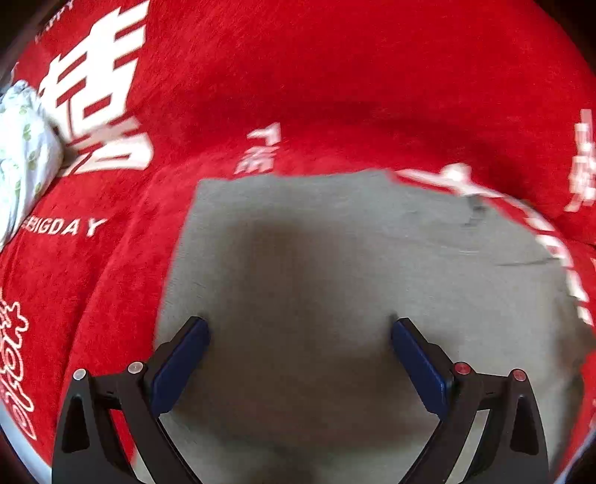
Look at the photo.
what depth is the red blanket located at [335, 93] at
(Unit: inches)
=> 7
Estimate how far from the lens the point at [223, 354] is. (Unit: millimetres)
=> 109
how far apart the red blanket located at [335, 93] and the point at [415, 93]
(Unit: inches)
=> 3
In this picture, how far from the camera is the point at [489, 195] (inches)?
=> 9
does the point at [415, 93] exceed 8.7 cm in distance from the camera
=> Yes
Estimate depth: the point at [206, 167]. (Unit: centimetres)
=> 23
